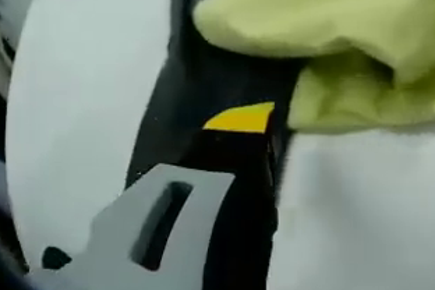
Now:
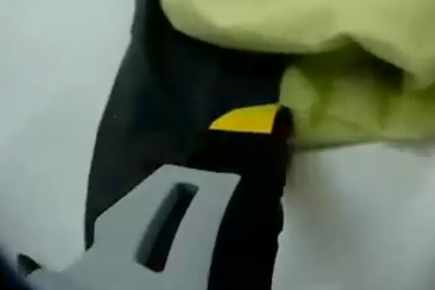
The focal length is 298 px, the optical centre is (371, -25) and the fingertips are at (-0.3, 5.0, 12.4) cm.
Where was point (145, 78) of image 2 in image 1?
[183, 86]
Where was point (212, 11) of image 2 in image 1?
[242, 27]
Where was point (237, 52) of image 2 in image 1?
[265, 59]
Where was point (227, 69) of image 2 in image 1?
[256, 74]
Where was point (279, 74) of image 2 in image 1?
[296, 75]
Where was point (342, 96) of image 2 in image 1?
[347, 90]
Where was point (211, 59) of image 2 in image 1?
[242, 66]
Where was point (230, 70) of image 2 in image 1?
[259, 75]
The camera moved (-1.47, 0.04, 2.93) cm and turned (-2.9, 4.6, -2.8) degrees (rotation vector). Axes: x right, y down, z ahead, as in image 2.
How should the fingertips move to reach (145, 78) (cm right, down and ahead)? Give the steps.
Match in image 1: (183, 86)
Lens distortion: too large to triangulate
Depth by eye ≈ 13.3 cm
Right of the camera ≈ -13.6 cm
Down from the camera ≈ 6.2 cm
Offset = (right, down, depth) - fingertips = (-13.6, 6.2, 13.3) - (-0.3, 5.0, 12.4) = (-13.3, 1.2, 0.9) cm
Is that point where the fingertips would close? no
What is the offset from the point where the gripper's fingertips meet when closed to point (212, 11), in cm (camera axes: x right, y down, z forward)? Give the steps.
Match in image 1: (242, 27)
Lens distortion: too large to triangulate
Depth by eye ≈ 13.7 cm
Right of the camera ≈ -8.1 cm
Down from the camera ≈ 1.9 cm
Offset = (right, down, depth) - fingertips = (-8.1, 1.9, 13.7) - (-0.3, 5.0, 12.4) = (-7.8, -3.1, 1.3) cm
Is that point where the fingertips would close? no
